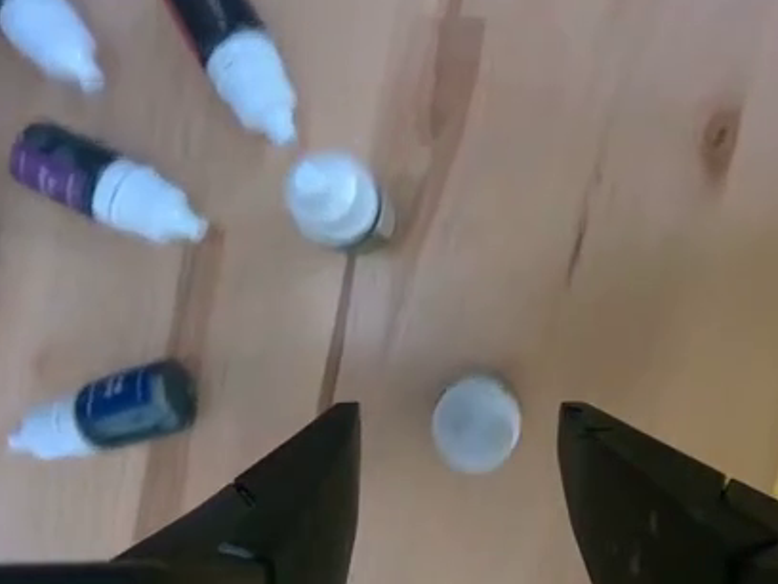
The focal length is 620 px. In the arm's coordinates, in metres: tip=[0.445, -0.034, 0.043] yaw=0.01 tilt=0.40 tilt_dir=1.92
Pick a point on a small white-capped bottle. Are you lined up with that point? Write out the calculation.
Small white-capped bottle: pixel (231, 41)
Going straight down, the gripper lands at: (473, 427)
Offset right in the image ≈ -0.056 m
Offset up in the image ≈ 0.086 m
Image right, in the arm's axes = (cos(yaw), sin(yaw)) = (cos(0.01), sin(0.01)) = (1.000, 0.010)
Image up, in the arm's axes = (-sin(yaw), cos(yaw)) = (-0.010, 1.000)
Move = offset right · image right + offset up · image up = -0.056 · (1.000, 0.010) + 0.086 · (-0.010, 1.000) = (-0.057, 0.085) m
Goal = tip + move = (0.445, -0.034) + (-0.057, 0.085) = (0.388, 0.051) m
Length of the move = √((-0.057)² + 0.085²) = 0.102 m
Lined up (within 0.02 m)? 0.102 ≥ 0.02, so no
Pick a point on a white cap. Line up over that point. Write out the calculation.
White cap: pixel (477, 417)
Going straight down, the gripper lands at: (473, 427)
Offset right in the image ≈ 0.001 m
Offset up in the image ≈ 0.001 m
Image right, in the arm's axes = (cos(yaw), sin(yaw)) = (cos(0.01), sin(0.01)) = (1.000, 0.010)
Image up, in the arm's axes = (-sin(yaw), cos(yaw)) = (-0.010, 1.000)
Move = offset right · image right + offset up · image up = 0.001 · (1.000, 0.010) + 0.001 · (-0.010, 1.000) = (0.001, 0.001) m
Goal = tip + move = (0.445, -0.034) + (0.001, 0.001) = (0.446, -0.033) m
Length of the move = √(0.001² + 0.001²) = 0.001 m
Lined up before the move (within 0.02 m)? 0.001 < 0.02, so yes
